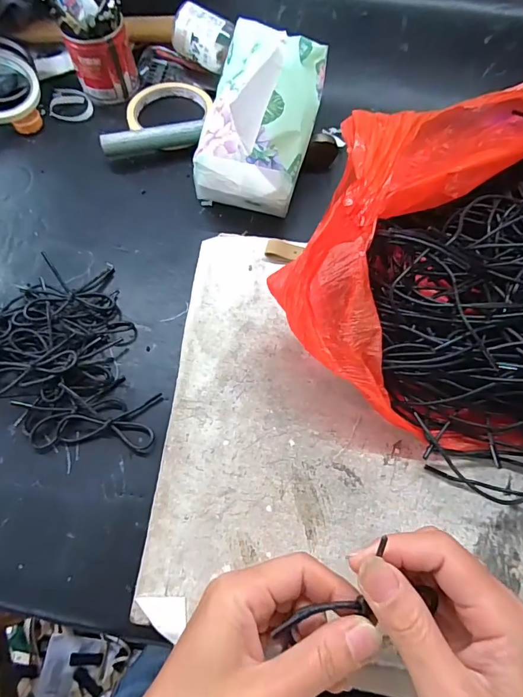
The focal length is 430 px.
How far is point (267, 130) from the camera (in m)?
0.347
